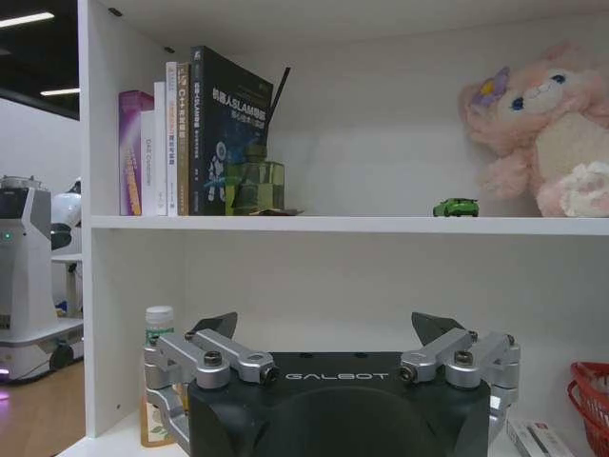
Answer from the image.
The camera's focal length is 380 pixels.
more distant of pixel <340, 164> / the tiny green toy seen at <455, 207>: Pixel <340, 164>.
distance camera to pixel <282, 341>: 0.738 m.
true distance the tiny green toy seen at <455, 207> to pixel <42, 236>: 2.827 m.
